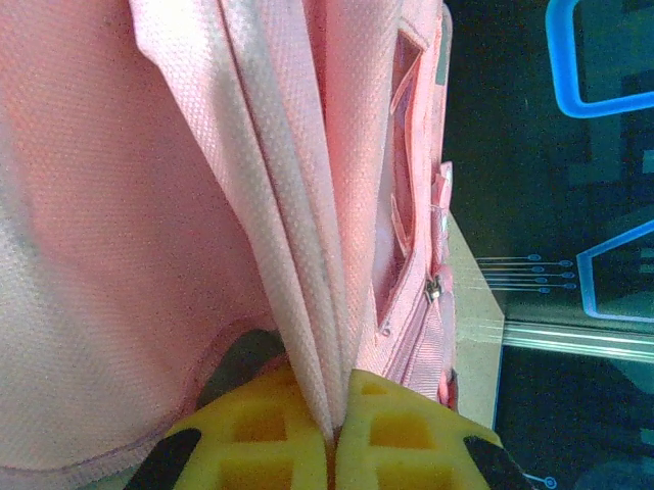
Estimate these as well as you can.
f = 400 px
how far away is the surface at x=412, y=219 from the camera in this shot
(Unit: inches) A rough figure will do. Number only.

7

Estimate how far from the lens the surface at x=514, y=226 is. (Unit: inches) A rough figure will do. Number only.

21

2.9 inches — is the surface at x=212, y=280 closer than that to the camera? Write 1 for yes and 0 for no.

0

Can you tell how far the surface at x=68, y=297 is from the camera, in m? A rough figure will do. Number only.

0.08

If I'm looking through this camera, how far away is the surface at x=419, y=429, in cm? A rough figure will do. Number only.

7

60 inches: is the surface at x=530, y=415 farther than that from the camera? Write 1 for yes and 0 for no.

0

